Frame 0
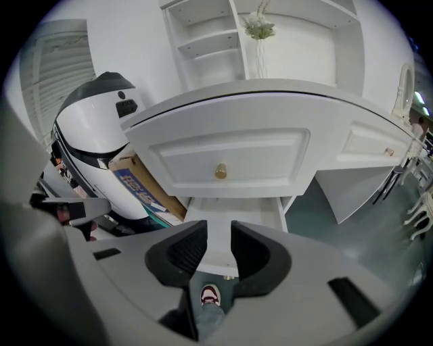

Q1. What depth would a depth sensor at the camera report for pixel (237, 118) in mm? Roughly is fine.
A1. Close to 126 millimetres.

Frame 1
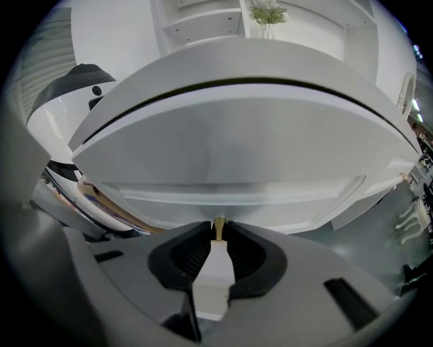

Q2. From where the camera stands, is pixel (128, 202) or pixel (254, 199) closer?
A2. Pixel (254, 199) is nearer.

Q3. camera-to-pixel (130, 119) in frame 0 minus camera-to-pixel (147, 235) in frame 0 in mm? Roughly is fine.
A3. The gap is 82 millimetres.

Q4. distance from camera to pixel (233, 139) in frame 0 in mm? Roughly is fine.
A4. About 151 millimetres from the camera.

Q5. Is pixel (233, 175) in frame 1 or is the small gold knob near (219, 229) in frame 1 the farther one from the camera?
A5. The more distant is the small gold knob near (219, 229) in frame 1.

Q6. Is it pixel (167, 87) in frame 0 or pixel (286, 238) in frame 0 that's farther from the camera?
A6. Pixel (167, 87) in frame 0, I'd say.

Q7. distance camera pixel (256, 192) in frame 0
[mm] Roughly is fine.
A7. 222 millimetres.

